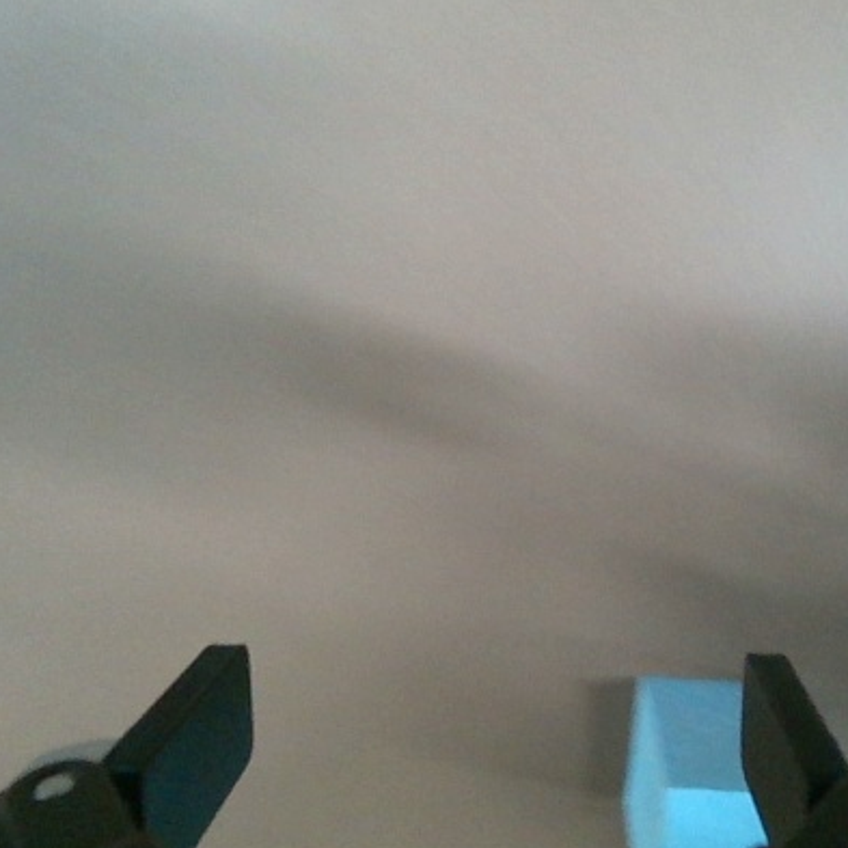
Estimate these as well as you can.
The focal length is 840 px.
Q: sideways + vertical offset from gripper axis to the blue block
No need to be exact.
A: Right: 52 mm / down: 71 mm
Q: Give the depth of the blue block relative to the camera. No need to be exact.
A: 248 mm
